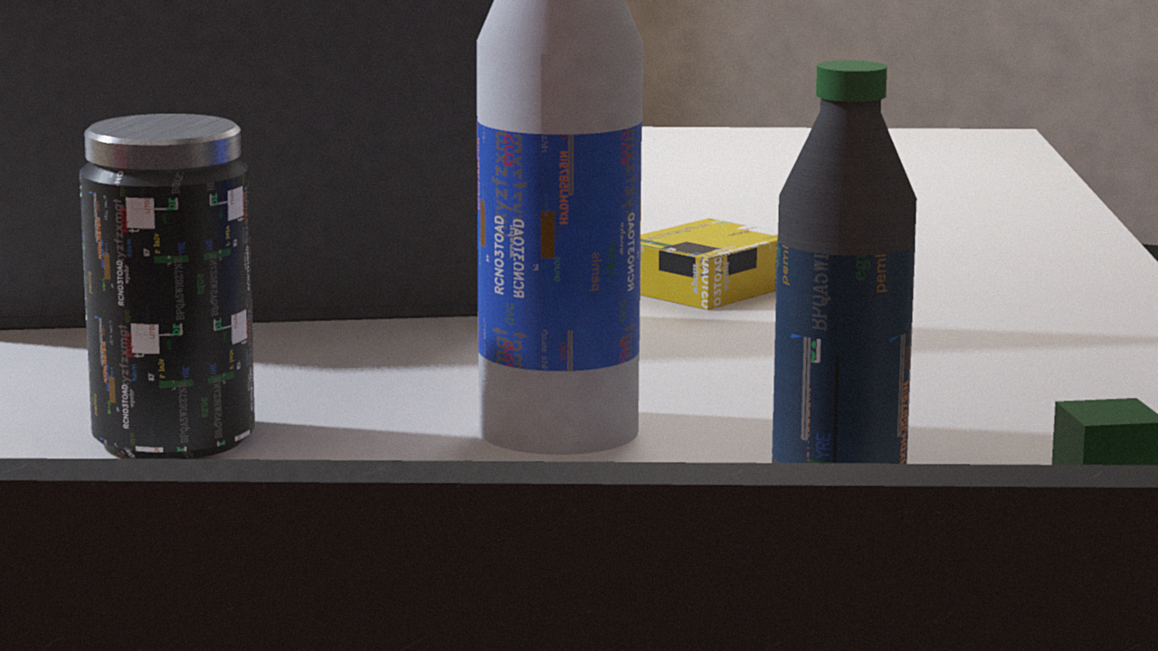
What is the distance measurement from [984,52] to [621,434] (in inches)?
143.07

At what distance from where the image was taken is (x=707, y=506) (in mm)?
711

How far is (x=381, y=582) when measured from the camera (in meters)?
0.717

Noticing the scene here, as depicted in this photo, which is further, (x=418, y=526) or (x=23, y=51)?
(x=23, y=51)

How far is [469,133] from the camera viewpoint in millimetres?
1391

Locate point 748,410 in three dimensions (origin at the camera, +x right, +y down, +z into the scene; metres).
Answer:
(0.083, 0.041, 1.267)

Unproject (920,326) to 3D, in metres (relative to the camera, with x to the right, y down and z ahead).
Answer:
(0.188, 0.001, 1.424)

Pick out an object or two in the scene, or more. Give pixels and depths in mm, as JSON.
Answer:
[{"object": "box", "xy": [708, 263], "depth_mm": 1449}, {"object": "laptop", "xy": [313, 144], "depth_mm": 1382}]

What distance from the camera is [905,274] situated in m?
1.108

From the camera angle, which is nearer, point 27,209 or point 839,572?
point 839,572

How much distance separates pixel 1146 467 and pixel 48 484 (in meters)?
0.305

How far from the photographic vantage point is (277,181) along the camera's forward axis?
1.388 m

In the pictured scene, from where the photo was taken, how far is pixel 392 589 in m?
0.717

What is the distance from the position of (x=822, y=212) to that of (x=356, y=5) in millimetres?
359

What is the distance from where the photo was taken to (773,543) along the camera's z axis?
28.08 inches

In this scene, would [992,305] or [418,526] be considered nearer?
[418,526]

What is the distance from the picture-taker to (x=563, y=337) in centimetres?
118.1

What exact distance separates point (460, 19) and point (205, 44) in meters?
0.134
